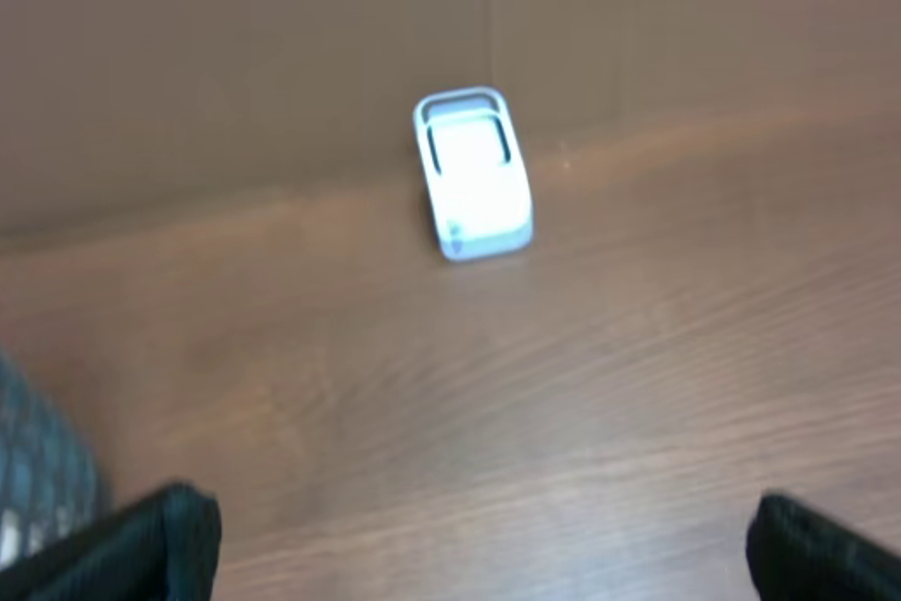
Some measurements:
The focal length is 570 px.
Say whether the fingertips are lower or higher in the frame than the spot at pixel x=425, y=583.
higher

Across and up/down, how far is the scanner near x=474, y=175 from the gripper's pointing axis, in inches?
left 0.1, down 1.6

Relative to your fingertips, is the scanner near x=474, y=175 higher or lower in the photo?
higher

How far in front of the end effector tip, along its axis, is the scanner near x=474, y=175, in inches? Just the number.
17.5

